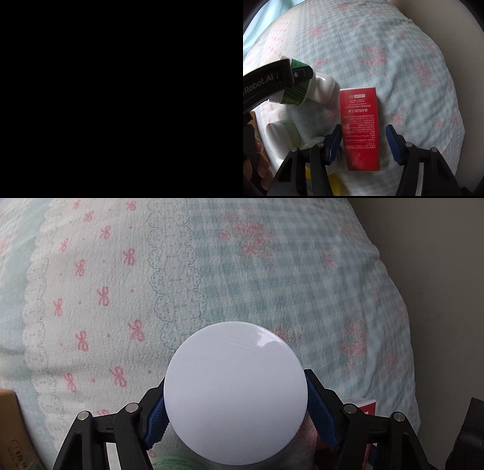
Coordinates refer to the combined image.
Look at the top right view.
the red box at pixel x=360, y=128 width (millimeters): 40
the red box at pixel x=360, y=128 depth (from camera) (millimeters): 95
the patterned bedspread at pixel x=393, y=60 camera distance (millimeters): 136
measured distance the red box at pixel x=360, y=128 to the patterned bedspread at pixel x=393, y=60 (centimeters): 11.9
